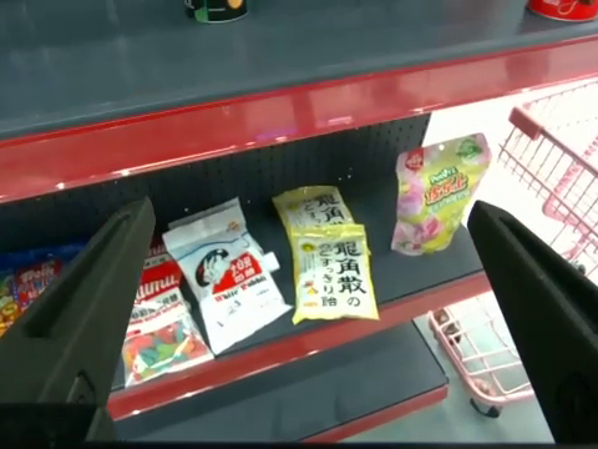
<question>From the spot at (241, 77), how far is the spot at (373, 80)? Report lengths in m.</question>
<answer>Around 0.106 m, point to point.</answer>
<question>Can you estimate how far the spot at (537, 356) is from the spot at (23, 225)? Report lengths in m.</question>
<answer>About 0.729 m.</answer>
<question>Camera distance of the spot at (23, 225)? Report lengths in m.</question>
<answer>The depth is 0.631 m.</answer>
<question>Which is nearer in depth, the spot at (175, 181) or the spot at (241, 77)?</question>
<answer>The closer one is the spot at (241, 77).</answer>
